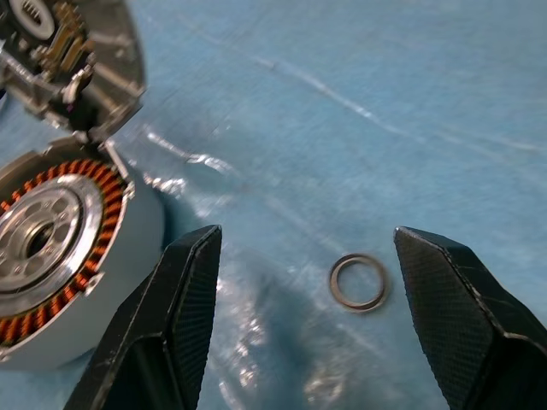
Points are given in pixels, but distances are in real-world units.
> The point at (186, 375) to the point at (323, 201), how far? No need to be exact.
around 10 centimetres
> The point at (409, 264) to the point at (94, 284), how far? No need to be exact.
around 11 centimetres
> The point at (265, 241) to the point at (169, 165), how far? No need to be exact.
around 8 centimetres
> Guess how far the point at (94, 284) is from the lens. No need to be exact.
around 12 centimetres
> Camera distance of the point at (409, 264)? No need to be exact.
around 9 centimetres
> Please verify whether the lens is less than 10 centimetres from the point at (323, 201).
no
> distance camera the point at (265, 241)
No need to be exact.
around 15 centimetres
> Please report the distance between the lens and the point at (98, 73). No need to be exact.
around 13 centimetres
